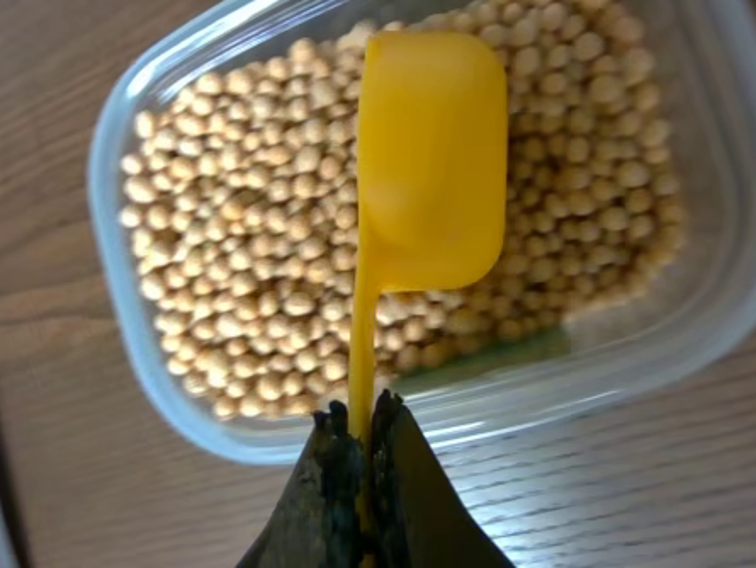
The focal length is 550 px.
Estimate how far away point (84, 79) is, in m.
0.245
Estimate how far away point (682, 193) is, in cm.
13.5
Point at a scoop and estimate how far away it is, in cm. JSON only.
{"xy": [434, 89], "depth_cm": 11.1}
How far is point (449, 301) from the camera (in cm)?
14.7
